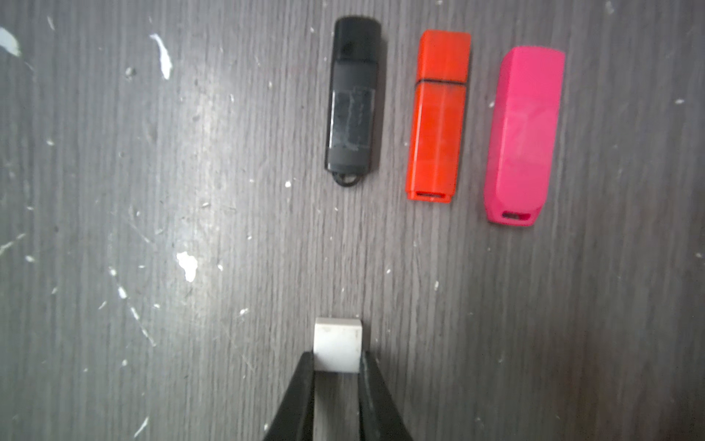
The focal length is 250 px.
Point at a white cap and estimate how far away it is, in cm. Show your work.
Pixel: (337, 345)
Edge pixels: (313, 344), (362, 346)
Span in the image = √((362 - 313)² + (346 - 344)²) = 49 px
Real span ≈ 1.8 cm
Distance from the camera = focal length × real span / span in the image = 250 × 1.8 / 49 = 9.2 cm
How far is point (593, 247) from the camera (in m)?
0.095
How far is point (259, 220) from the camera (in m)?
0.096
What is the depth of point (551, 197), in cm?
9.5
